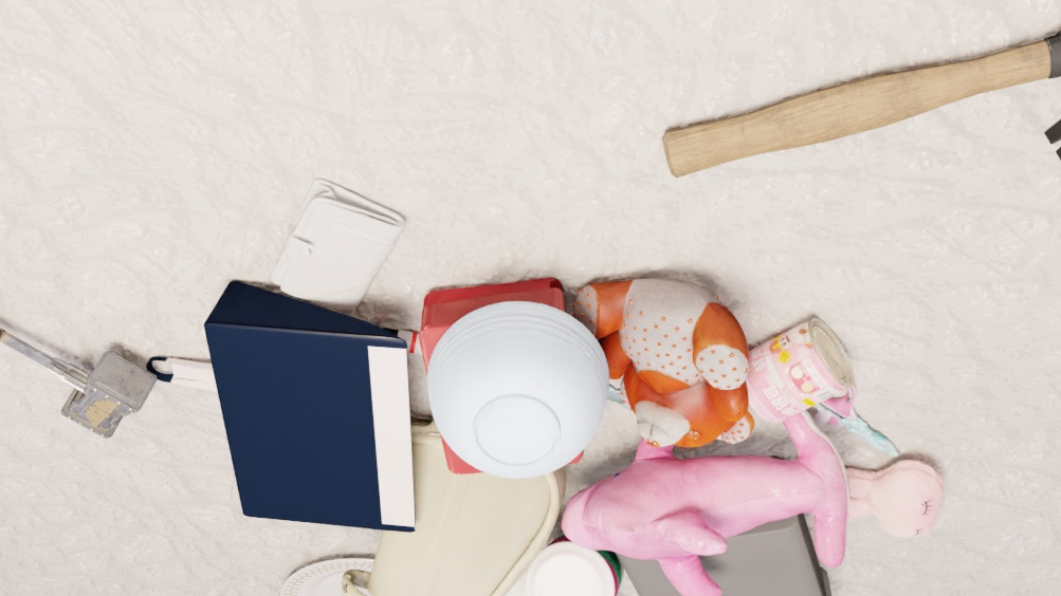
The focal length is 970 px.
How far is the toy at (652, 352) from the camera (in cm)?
82.2
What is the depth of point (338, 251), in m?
0.79
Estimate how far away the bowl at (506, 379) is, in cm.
76.2
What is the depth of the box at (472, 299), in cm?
84.3
